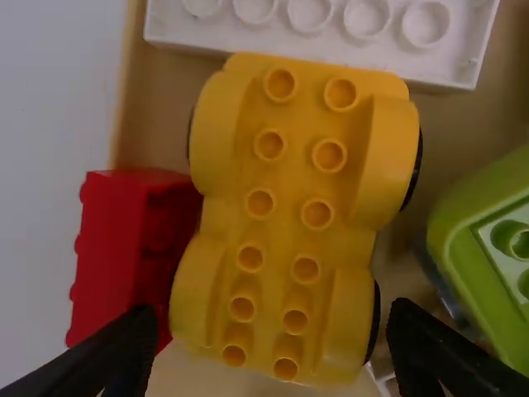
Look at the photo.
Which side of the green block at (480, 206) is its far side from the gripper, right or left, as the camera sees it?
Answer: Right.
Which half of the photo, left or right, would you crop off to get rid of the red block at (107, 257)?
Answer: Left.
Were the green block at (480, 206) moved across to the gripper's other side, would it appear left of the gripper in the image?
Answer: Yes.
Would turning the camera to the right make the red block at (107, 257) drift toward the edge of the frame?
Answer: Yes.
